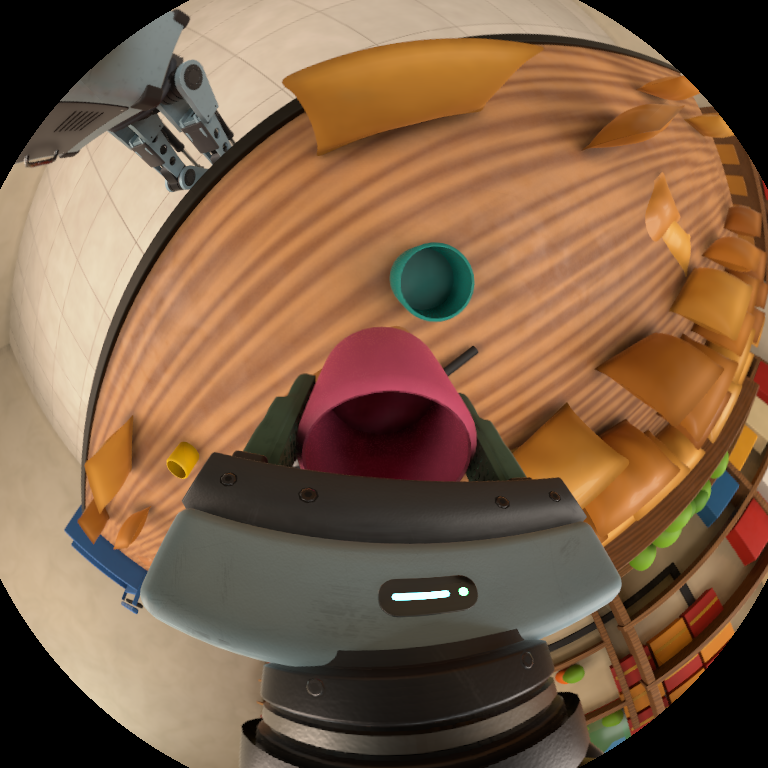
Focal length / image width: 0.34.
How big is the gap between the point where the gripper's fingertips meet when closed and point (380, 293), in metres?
0.260

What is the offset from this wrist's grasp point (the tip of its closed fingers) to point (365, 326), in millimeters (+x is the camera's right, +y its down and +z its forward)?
(-28, -97, 238)

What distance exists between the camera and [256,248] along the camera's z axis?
32.1 cm

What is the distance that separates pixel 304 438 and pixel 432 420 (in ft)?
0.308

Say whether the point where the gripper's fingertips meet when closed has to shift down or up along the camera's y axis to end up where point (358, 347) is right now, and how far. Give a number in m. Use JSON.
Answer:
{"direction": "up", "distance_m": 0.026}

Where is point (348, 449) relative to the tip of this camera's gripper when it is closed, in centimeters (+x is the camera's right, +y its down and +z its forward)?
(-2.2, 3.3, 0.6)

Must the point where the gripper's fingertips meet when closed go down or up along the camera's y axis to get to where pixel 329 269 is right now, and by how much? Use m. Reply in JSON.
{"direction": "up", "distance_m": 0.175}

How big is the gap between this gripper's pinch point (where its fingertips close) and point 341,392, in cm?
6.4

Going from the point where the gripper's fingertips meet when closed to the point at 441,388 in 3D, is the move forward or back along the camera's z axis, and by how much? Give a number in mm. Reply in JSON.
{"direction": "back", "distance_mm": 59}

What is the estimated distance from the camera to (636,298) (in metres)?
0.382

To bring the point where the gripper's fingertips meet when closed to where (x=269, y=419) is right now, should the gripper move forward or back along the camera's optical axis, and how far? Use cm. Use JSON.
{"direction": "back", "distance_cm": 5.4}

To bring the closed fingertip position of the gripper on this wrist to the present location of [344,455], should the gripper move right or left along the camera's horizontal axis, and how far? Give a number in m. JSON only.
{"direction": "left", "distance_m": 0.023}

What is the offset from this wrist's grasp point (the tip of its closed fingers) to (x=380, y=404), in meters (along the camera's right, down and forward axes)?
(-0.002, 0.005, 0.022)

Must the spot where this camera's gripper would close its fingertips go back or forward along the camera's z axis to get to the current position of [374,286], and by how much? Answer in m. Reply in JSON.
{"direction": "forward", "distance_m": 0.211}

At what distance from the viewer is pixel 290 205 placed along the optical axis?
0.977ft

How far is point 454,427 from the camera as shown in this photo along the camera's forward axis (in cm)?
13.3

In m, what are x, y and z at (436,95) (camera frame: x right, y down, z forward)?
(0.057, -0.311, 0.149)

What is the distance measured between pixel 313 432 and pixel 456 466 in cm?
7.5

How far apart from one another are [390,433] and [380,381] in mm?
102

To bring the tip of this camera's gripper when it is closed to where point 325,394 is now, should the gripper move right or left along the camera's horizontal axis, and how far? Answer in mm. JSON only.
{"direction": "left", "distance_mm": 21}
